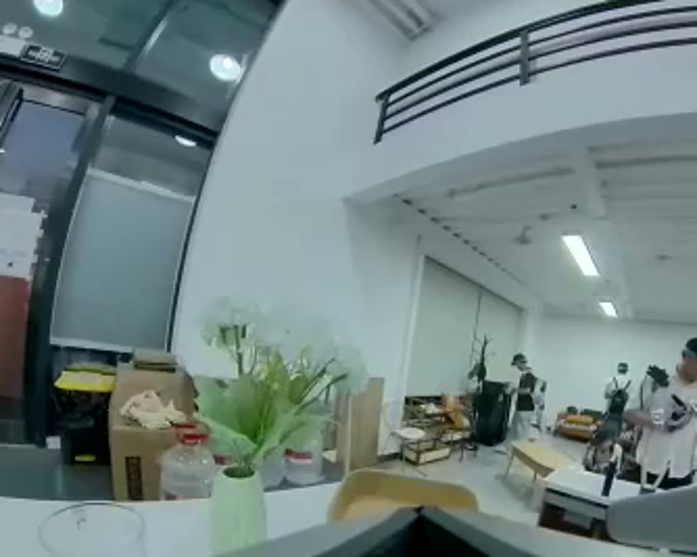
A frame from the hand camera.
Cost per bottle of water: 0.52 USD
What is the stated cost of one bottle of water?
One bottle of water costs 0.52 USD.
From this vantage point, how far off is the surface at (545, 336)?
around 4.89 m
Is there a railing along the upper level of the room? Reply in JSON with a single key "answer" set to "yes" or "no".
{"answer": "yes"}
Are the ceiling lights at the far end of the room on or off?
Switched on
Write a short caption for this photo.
A bright, white-walled room with a vase of flowers on a table in front and several people in the background.
